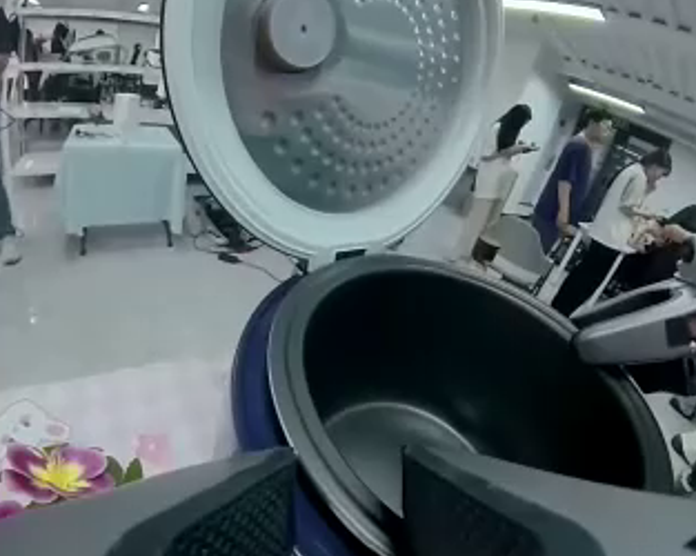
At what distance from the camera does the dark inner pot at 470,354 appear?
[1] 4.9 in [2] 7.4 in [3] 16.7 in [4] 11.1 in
4
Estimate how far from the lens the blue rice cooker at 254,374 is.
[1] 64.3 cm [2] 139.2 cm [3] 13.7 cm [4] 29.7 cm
3
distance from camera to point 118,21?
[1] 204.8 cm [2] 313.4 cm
1
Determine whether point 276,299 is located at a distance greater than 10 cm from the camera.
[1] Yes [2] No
1
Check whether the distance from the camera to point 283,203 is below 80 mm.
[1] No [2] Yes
1
